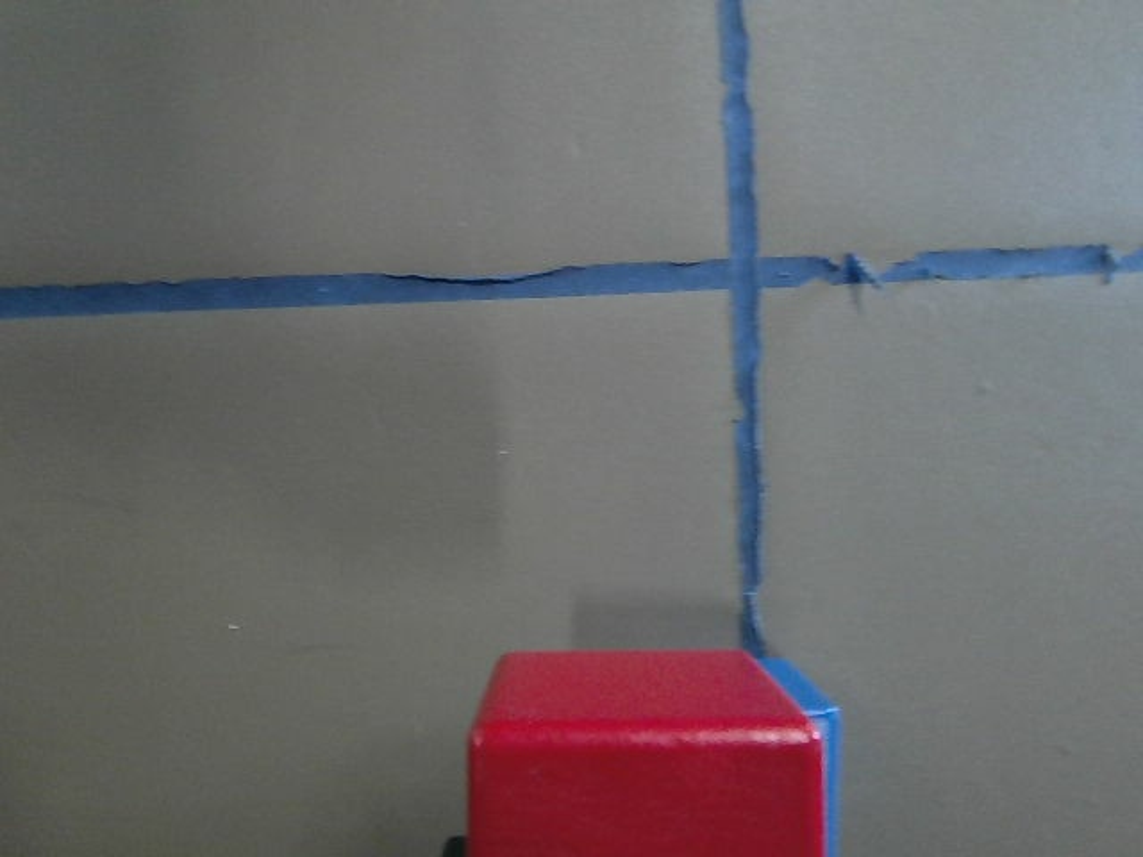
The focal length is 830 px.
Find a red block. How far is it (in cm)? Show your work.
Location: (609, 754)
Endpoints: (470, 753), (820, 753)
Size in pixels = 820 - 470 = 350 px
Physical size: about 6.5 cm
Distance from the camera = focal length * physical size / size in pixels = 830 * 6.5 / 350 = 15.4 cm
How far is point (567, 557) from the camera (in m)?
0.274
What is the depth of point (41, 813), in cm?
26.5
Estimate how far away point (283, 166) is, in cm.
26.6
